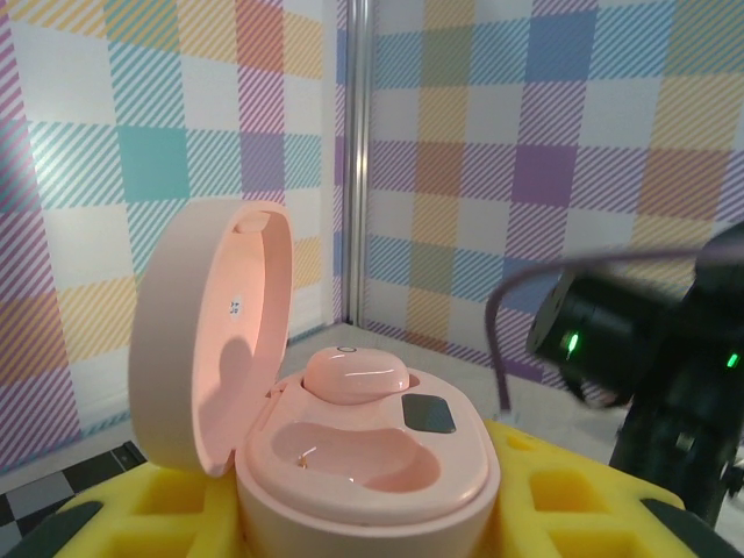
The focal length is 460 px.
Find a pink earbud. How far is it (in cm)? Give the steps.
Location: (342, 374)
Edges: (305, 375), (408, 375)
Apparent size = 408 - 305 = 103 px
Real size ≈ 2.0 cm
Depth = focal length × real size / apparent size = 460 × 2.0 / 103 = 8.9 cm
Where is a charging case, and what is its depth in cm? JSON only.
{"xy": [306, 462], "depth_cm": 6.6}
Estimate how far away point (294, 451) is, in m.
0.068
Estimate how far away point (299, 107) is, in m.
0.740
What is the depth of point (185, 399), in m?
0.054
